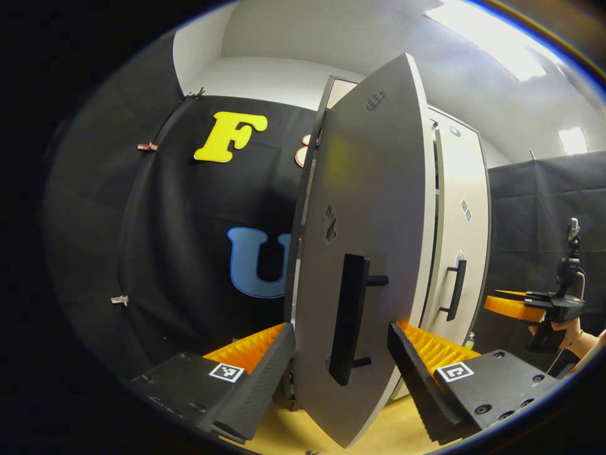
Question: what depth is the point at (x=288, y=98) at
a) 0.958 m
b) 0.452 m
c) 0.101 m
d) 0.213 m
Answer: a

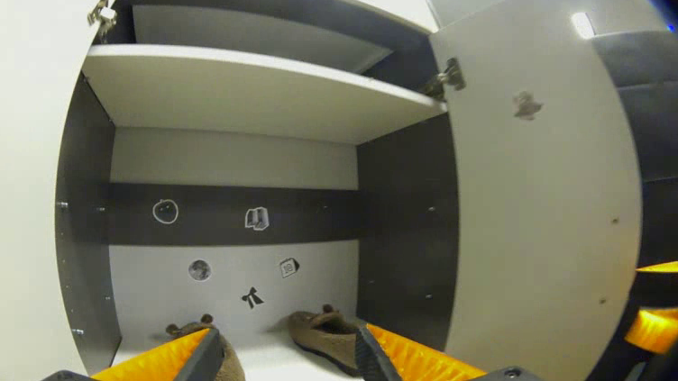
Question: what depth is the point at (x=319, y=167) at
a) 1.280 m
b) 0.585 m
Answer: b

